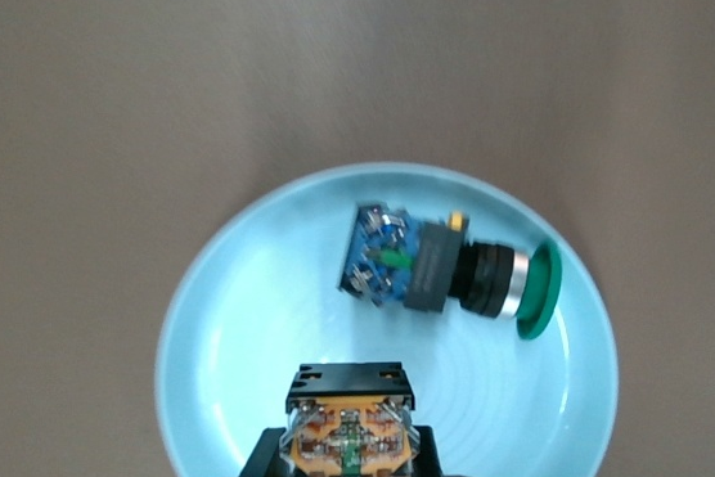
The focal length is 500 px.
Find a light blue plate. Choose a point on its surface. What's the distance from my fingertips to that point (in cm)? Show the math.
Where the fingertips would meet: pixel (348, 455), depth ~ 16.4 cm
Light blue plate: pixel (520, 412), depth ~ 21.6 cm
Forward = object depth - fingertip depth = 21.6 - 16.4 = 5.2 cm
Right of the fingertips ~ 7.1 cm
Down from the fingertips ~ 0.1 cm
Distance = sqrt(forward**2 + right**2 + down**2) = sqrt(5.2**2 + 7.1**2 + 0.1**2) = 8.8 cm
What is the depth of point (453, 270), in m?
0.181
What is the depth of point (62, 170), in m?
0.203
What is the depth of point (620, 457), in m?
0.224
